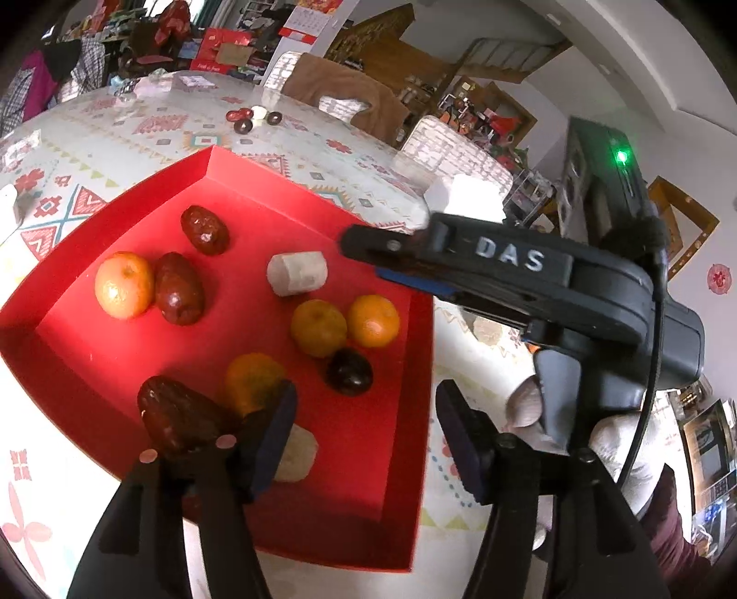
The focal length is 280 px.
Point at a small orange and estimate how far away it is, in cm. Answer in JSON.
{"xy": [318, 329], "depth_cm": 15.1}
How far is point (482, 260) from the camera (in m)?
0.080
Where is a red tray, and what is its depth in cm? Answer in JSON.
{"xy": [262, 204], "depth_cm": 23.1}
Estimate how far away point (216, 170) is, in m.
0.211
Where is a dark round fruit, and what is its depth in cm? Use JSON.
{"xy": [349, 373], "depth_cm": 15.2}
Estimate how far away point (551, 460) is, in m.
0.067
